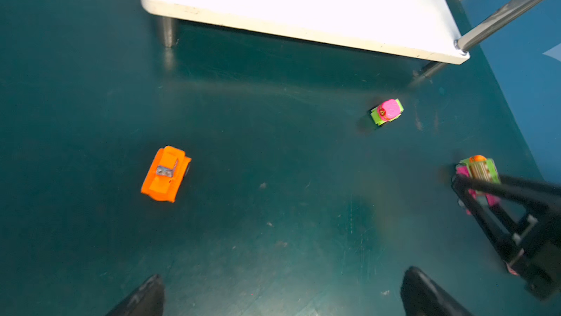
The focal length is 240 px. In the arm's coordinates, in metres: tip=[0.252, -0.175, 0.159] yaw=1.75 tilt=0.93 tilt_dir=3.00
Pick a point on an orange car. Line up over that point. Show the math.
Orange car: pixel (166, 174)
Where the gripper would land: (217, 265)
Gap right in the image ≈ -0.054 m
Gap up in the image ≈ 0.069 m
Image right, in the arm's axes = (cos(yaw), sin(yaw)) = (cos(1.75), sin(1.75)) = (-0.178, 0.984)
Image up, in the arm's axes = (-sin(yaw), cos(yaw)) = (-0.984, -0.178)
Move = gap right × image right + gap up × image up = -0.054 × (-0.178, 0.984) + 0.069 × (-0.984, -0.178) = (-0.058, -0.065) m
Goal = tip + move = (0.252, -0.175) + (-0.058, -0.065) = (0.194, -0.240) m
Distance to move = √((-0.058)² + (-0.065)²) = 0.087 m
Lined up to begin with (within 0.02 m)? 0.087 ≥ 0.02, so no
